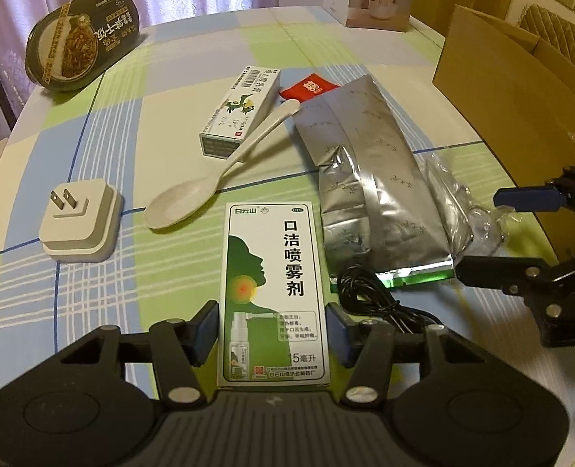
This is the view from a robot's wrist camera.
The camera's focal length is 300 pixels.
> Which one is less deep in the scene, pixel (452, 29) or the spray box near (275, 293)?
The spray box near (275, 293).
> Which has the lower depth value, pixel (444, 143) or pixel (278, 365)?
Pixel (278, 365).
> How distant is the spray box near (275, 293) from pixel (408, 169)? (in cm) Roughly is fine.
12 cm.
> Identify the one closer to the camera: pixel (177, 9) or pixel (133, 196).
Pixel (133, 196).
